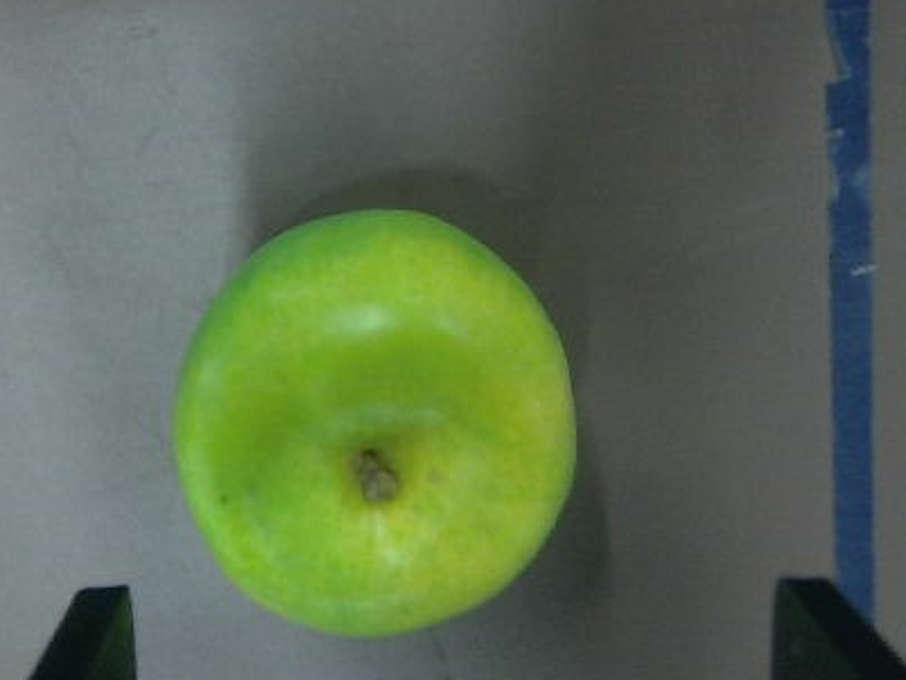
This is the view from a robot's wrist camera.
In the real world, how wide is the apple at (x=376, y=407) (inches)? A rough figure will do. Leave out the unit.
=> 3
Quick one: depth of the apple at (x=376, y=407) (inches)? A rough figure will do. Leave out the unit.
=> 7
